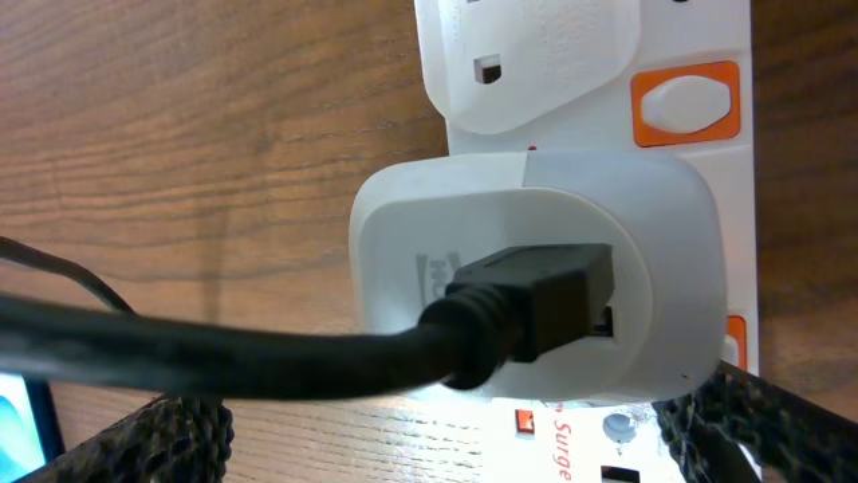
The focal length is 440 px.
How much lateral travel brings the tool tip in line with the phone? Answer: Left 23.8 cm
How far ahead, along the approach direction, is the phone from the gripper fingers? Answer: 11.3 cm
